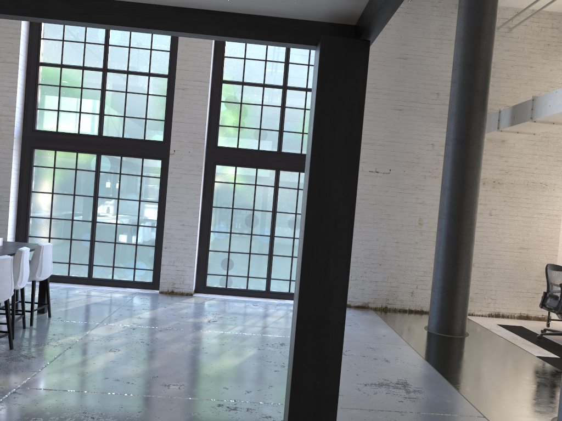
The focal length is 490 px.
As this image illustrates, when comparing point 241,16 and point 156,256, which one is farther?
point 156,256

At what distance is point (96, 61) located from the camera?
8.11 meters

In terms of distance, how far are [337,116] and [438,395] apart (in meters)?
3.77

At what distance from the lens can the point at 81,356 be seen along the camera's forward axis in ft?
15.6

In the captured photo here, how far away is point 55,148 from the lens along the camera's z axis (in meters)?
8.06

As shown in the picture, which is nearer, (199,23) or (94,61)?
(199,23)

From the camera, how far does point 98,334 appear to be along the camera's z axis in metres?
5.50

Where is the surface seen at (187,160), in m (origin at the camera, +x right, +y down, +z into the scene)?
(-1.51, -0.94, 7.92)

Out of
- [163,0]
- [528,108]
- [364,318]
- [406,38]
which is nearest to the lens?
[163,0]

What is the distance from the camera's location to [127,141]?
8.12 m

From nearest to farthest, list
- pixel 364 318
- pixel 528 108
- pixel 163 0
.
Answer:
pixel 163 0 < pixel 528 108 < pixel 364 318

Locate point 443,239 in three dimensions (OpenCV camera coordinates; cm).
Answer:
(229, 30, 686)

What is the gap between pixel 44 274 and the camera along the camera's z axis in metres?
5.73

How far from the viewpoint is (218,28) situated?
1638mm

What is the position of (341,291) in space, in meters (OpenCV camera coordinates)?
(0.19, 0.24, 1.56)

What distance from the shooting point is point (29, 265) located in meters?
5.58

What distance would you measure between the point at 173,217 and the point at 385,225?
3.50 m

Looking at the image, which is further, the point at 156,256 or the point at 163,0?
the point at 156,256

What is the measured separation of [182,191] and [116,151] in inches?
52.6

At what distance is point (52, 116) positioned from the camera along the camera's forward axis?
8.10 meters

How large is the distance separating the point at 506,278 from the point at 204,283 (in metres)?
5.13

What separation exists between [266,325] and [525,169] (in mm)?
5160

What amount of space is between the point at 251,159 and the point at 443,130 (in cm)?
325
